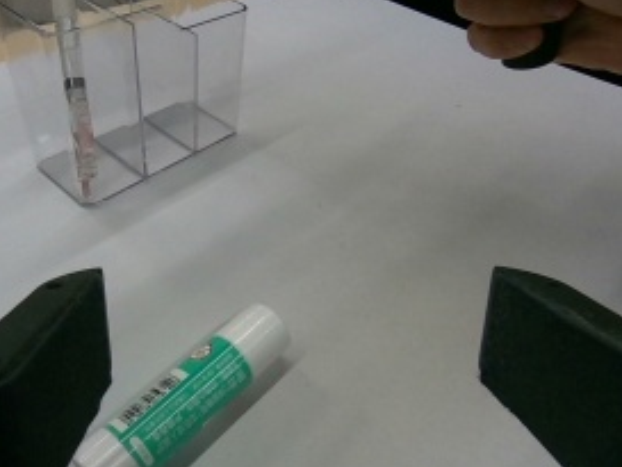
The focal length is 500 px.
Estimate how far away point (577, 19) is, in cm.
21.8
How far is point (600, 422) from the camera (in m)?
0.07
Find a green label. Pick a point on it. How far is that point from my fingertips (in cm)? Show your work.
Where the fingertips would meet: at (299, 292), depth ~ 11.4 cm
Green label: at (181, 402), depth ~ 18.4 cm
Forward = object depth - fingertip depth = 18.4 - 11.4 = 7.0 cm
Right of the fingertips ~ -3.8 cm
Down from the fingertips ~ 4.5 cm
Total distance = sqrt(forward**2 + right**2 + down**2) = sqrt(7.0**2 + (-3.8)**2 + 4.5**2) = 9.1 cm
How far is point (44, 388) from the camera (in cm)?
7.1
